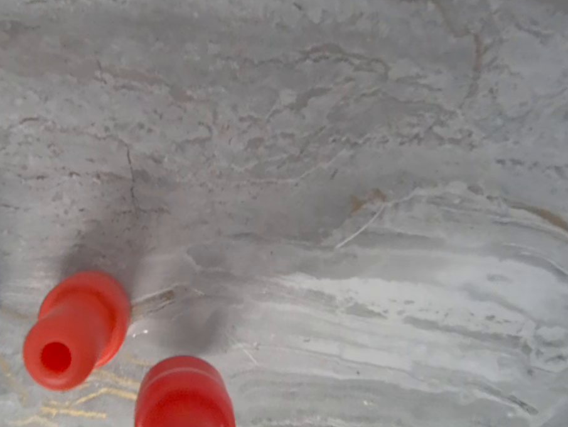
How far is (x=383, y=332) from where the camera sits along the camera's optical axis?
0.486ft

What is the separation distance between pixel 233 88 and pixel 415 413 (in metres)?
0.12

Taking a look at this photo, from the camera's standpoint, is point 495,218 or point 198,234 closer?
point 198,234

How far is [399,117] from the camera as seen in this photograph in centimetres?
14.6

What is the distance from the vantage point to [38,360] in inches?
3.52

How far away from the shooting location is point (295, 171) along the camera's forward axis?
139 mm

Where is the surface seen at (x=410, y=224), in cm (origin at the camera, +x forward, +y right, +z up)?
(14.8, 3.8, -0.4)

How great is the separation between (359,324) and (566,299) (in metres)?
0.07

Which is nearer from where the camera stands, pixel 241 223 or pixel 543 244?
pixel 241 223

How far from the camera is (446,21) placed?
0.483 ft

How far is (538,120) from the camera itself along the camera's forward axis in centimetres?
15.5

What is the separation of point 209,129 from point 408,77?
2.50 inches

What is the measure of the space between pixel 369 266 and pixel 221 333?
0.05m

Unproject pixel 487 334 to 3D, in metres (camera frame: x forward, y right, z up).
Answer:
(0.156, 0.065, -0.038)

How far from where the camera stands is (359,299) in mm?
146

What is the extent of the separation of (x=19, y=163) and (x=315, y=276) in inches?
3.97

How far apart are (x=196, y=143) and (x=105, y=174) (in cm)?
3.0

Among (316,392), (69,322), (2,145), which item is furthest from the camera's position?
(316,392)

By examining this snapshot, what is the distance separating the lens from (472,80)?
0.492ft

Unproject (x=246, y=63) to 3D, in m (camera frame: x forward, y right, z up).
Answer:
(0.134, -0.013, 0.043)

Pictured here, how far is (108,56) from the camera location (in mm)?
125

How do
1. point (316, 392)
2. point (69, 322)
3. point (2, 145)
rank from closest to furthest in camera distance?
point (69, 322), point (2, 145), point (316, 392)
